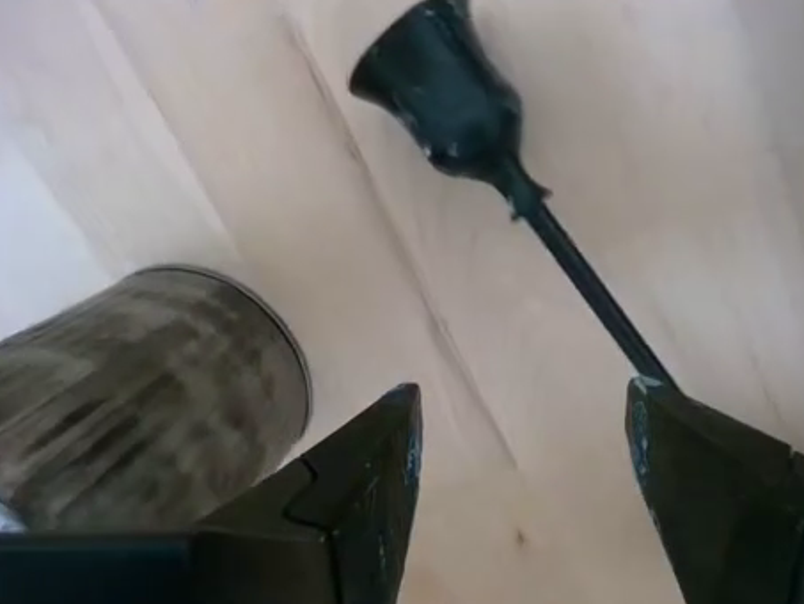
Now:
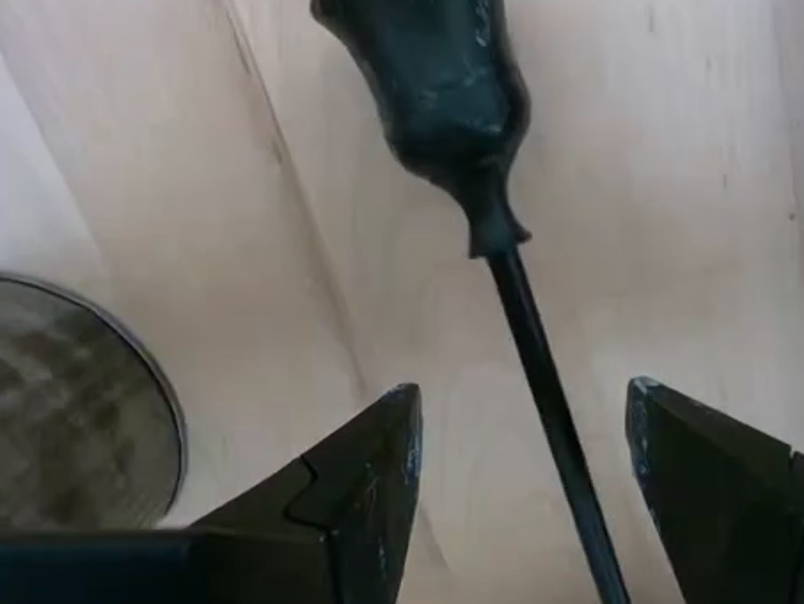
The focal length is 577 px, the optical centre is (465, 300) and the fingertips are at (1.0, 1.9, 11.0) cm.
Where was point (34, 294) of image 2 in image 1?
[197, 275]
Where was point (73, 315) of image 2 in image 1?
[224, 289]
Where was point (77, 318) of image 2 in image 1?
[226, 291]
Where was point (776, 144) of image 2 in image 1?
[745, 95]
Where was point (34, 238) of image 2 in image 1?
[188, 236]
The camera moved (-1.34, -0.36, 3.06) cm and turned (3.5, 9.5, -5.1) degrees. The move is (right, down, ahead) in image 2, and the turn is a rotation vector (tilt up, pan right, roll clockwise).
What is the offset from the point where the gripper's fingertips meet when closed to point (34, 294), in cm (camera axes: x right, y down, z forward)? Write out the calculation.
In image 1: (197, 275)
Lens distortion: small, but there's too little parallax to triangulate reliably
Estimated depth ≈ 10.9 cm
Right of the camera ≈ -8.3 cm
Down from the camera ≈ -0.1 cm
From the fingertips = (right, down, depth) - fingertips = (-8.3, -0.1, 10.9) - (1.0, 1.9, 11.0) = (-9.3, -2.0, -0.1) cm
Would the fingertips close on that exact spot? no
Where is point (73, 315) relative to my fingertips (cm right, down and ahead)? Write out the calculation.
In image 1: (224, 289)
Lens distortion: small
With the camera's turn undone = (224, 289) rotated by (-3.5, -9.5, 5.1) degrees = (103, 297)
Disparity in x = 103 - 73 = 30 px
Pixels from centre = 103 - 465 = -362 px
Depth = (focal length × move right - pixels from centre × move ahead) / disparity = (577 × (-1.34) - (-362) × 3.06) / 30 = (-773.18 - (-1107.72)) / 30 = 334.54 / 30 = 11.2 cm
Right of the camera = (x - centre x) × depth / focal length = (73 - 465) × 11.2 / 577 = -7.6 cm
Down from the camera = (y - centre y) × depth / focal length = (315 - 300) × 11.2 / 577 = 0.3 cm
From the fingertips = (right, down, depth) - fingertips = (-7.6, 0.3, 11.2) - (1.0, 1.9, 11.0) = (-8.6, -1.6, 0.2) cm
Would the fingertips close on that exact spot? no
